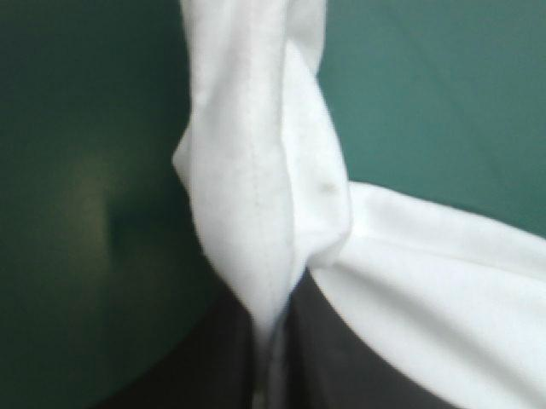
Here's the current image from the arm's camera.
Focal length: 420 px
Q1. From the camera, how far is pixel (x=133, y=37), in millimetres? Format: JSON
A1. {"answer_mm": 108}

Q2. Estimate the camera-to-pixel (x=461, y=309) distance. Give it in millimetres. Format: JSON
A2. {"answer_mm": 126}

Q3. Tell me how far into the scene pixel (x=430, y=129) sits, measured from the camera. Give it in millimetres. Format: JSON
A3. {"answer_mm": 113}

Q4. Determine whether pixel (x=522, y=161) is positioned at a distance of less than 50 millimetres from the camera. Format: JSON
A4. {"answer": false}

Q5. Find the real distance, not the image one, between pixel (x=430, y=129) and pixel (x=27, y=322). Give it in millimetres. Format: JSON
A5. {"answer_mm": 130}

